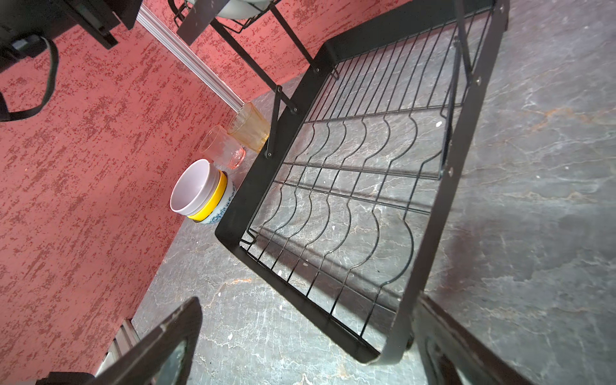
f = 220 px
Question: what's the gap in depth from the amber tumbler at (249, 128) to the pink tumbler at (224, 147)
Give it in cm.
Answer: 8.5 centimetres

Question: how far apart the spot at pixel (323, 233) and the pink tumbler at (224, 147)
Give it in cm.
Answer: 36.5 centimetres

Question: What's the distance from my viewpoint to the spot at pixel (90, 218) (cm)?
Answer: 54.5 centimetres

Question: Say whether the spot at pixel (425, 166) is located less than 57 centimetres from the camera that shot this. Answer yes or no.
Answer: Yes

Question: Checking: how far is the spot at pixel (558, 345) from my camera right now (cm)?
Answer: 14.2 centimetres

